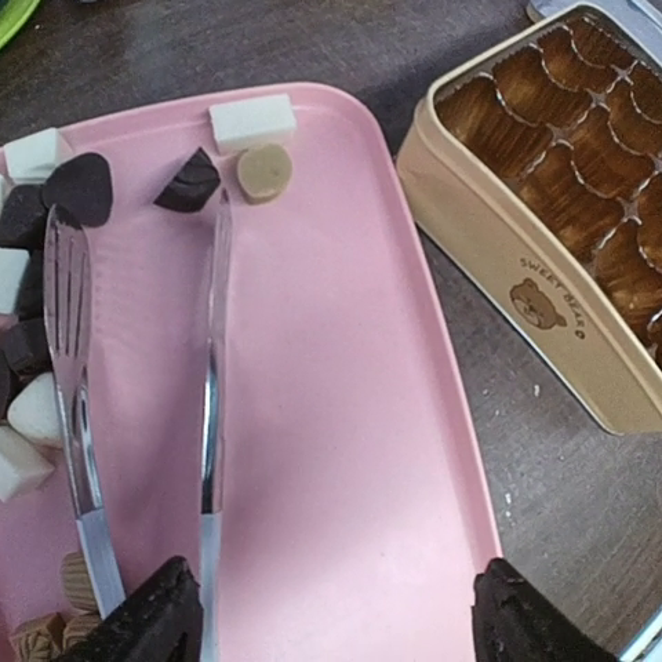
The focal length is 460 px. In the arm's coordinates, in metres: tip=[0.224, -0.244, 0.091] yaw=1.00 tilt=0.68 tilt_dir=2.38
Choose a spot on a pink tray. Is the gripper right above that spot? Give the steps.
Pink tray: at (362, 534)
Spot straight below the gripper: (305, 530)
Error right in the picture ≈ 0.022 m
Error up in the picture ≈ -0.001 m
Picture right, in the arm's axes = (cos(yaw), sin(yaw)) = (cos(1.00), sin(1.00)) = (0.540, 0.841)
Picture up, in the arm's axes = (-sin(yaw), cos(yaw)) = (-0.841, 0.540)
Move = error right × picture right + error up × picture up = 0.022 × (0.540, 0.841) + (-0.001) × (-0.841, 0.540) = (0.013, 0.018) m
Target = tip + move = (0.224, -0.244) + (0.013, 0.018) = (0.237, -0.226) m
Length of the move = √(0.013² + 0.018²) = 0.022 m
Lined up (within 0.02 m)? 0.022 ≥ 0.02, so no
